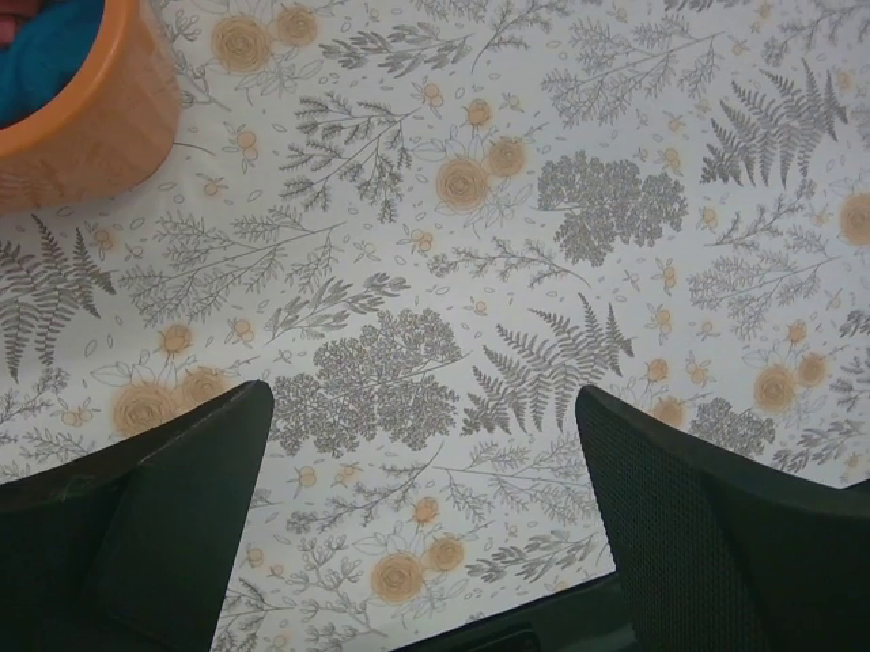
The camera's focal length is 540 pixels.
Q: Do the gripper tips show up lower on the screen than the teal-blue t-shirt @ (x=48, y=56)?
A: yes
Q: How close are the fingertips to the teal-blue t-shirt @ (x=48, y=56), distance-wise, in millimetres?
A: 311
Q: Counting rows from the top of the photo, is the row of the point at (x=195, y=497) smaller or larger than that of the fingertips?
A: larger
